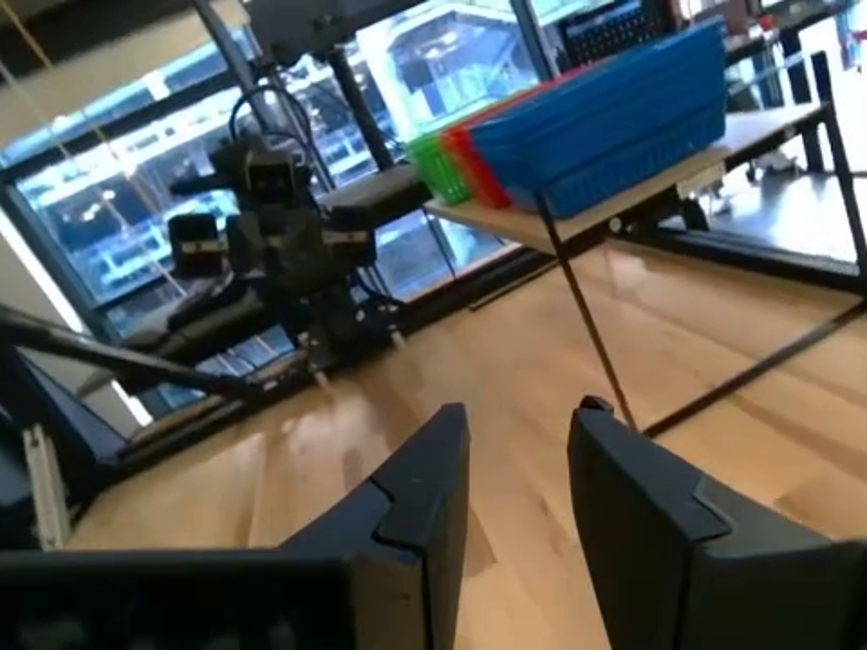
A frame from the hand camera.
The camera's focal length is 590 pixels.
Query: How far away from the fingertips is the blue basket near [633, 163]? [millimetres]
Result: 292 mm
